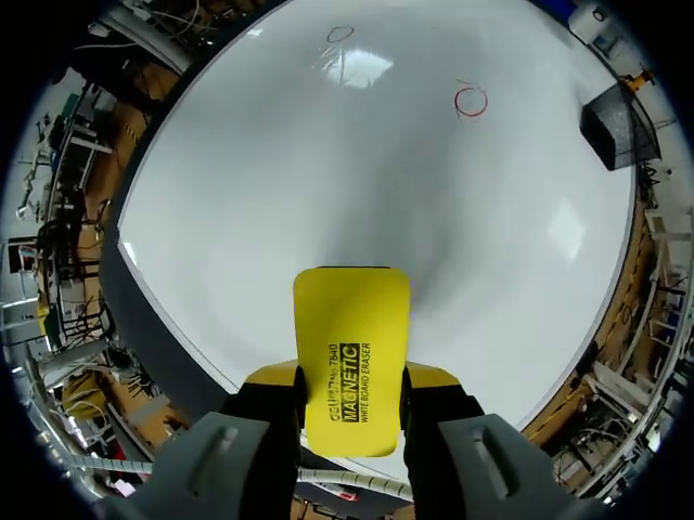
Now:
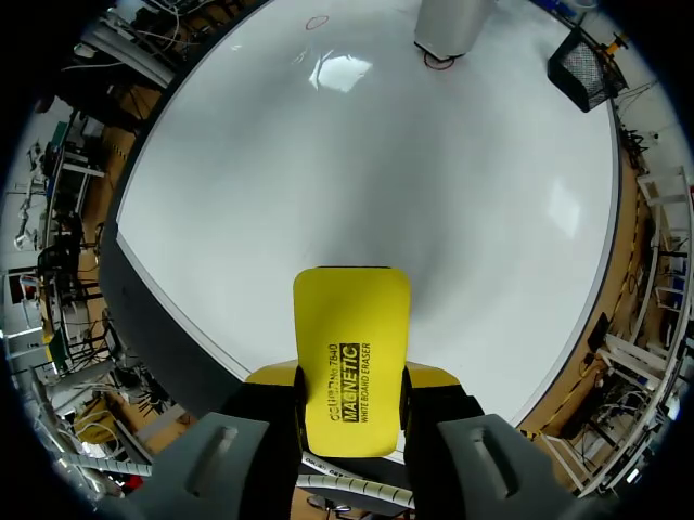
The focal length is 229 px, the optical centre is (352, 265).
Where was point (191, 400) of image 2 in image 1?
[190, 409]
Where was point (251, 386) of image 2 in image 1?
on the gripper
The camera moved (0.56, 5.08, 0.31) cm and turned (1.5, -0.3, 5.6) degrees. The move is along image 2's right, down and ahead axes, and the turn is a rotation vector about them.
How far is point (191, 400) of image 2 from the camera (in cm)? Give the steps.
In image 1: (190, 409)
Lens distortion: too large to triangulate
Depth by eye ≈ 19.8 cm
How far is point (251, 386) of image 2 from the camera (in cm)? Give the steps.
In image 1: it moves with the camera, so can't triangulate
Depth by eye ≈ 7.4 cm
